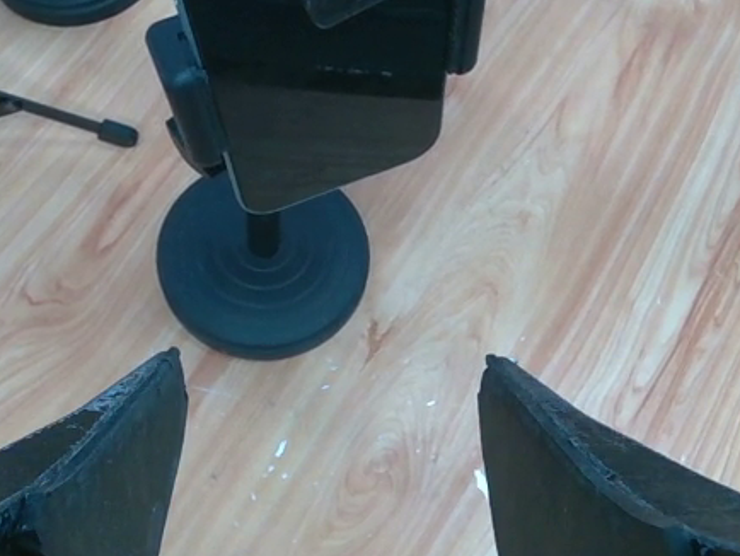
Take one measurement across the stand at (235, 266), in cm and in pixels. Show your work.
True size ~ 10.9 cm
Edge pixels: (157, 255), (363, 285)
Size in pixels = sqrt((363 - 157)**2 + (285 - 255)**2) = 208 px
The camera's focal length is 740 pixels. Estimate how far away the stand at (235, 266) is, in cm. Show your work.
Distance = focal length * true size / size in pixels = 740 * 10.9 / 208 = 38.8 cm
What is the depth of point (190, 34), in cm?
17.5
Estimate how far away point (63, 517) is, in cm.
8.2
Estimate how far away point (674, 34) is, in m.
0.463
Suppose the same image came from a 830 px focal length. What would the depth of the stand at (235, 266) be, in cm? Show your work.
Distance = focal length * true size / size in pixels = 830 * 10.9 / 208 = 43.5 cm
